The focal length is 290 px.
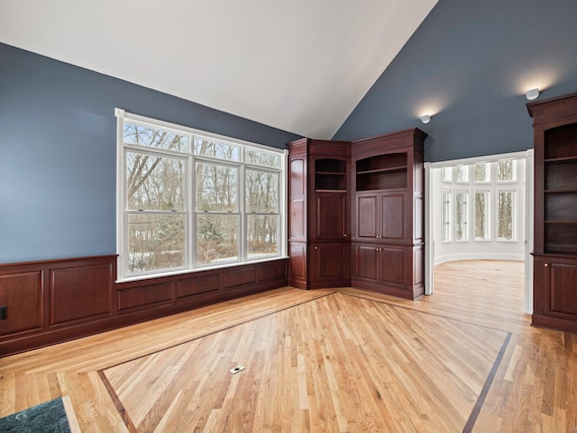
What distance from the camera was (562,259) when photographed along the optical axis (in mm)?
3121

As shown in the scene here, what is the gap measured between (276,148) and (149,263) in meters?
2.78

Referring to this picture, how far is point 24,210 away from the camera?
117 inches

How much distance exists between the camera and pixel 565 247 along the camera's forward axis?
331cm

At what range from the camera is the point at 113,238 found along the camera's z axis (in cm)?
349

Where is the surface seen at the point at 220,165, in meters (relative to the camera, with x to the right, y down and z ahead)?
(-1.03, -0.78, 4.54)

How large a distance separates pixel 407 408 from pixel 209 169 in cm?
373

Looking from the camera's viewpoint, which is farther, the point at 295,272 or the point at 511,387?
the point at 295,272

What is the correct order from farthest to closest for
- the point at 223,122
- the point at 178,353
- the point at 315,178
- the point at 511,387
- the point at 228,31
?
the point at 315,178, the point at 223,122, the point at 228,31, the point at 178,353, the point at 511,387

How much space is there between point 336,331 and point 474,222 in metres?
7.37

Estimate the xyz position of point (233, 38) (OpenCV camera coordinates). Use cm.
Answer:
(-67, -221, 366)

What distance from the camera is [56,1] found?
2769 mm

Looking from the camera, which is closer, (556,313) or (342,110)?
(556,313)

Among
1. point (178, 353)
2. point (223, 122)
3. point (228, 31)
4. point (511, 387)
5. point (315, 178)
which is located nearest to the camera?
point (511, 387)

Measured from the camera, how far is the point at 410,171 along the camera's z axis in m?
4.45

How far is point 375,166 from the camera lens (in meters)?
5.24

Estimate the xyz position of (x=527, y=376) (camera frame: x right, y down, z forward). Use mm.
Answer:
(1908, 1276, 2244)

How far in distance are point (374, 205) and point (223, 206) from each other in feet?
8.14

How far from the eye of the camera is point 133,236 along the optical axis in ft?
12.1

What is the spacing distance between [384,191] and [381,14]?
2634 mm

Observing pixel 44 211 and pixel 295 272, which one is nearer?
pixel 44 211

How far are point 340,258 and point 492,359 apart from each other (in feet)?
9.43

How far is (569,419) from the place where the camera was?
175 cm
